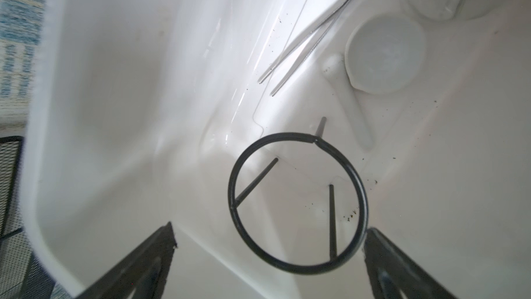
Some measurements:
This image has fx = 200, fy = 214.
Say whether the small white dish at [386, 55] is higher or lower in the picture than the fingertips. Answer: higher
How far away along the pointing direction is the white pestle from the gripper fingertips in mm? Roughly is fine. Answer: 129 mm
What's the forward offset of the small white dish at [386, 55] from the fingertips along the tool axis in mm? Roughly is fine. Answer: 119 mm
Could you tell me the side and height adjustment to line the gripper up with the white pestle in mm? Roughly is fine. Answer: right: 90 mm, up: 15 mm
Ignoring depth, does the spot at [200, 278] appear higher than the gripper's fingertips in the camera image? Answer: no
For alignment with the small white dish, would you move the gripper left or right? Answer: right
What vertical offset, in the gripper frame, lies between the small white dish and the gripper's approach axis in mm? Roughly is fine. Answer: up: 63 mm
